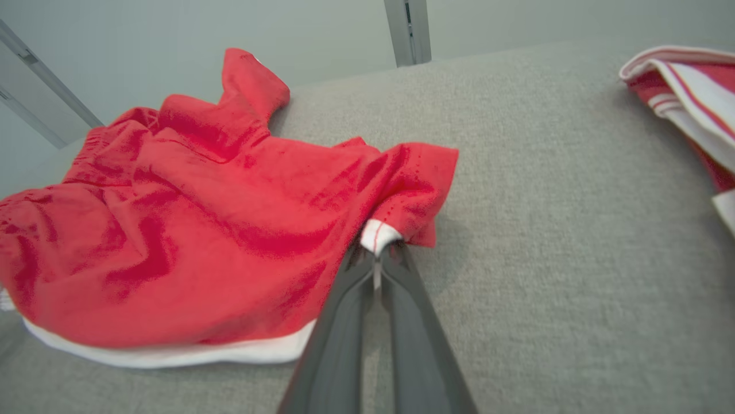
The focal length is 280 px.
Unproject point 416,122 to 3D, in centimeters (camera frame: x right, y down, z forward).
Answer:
(3.4, -5.6, 19.5)

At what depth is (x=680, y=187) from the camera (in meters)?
0.12

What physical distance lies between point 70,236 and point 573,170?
28.1cm

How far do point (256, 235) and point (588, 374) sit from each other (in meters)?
0.14

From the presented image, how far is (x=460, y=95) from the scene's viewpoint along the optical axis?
207mm

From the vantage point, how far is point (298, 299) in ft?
0.39

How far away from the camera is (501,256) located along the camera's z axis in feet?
0.39

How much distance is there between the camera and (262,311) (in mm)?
117

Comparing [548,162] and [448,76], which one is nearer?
[548,162]

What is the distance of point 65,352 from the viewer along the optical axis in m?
0.14

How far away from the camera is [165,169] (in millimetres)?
167

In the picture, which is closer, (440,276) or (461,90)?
(440,276)

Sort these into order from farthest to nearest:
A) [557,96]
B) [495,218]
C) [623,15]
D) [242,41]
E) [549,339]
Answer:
[242,41] → [623,15] → [557,96] → [495,218] → [549,339]

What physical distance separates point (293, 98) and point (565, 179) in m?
0.24

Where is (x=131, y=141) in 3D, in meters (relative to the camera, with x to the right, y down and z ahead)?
(-0.173, -0.046, 0.202)

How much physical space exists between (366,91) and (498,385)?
0.23 metres

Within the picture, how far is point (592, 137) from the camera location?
5.80 inches

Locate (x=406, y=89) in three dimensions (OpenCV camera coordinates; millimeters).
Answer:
(32, -95, 235)

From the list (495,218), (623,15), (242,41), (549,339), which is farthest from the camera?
(242,41)

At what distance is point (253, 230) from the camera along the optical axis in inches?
5.38

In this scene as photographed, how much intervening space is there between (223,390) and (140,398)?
1.68 inches

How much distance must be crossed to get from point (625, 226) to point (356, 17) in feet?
1.83

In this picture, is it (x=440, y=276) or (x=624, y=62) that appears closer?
(x=440, y=276)
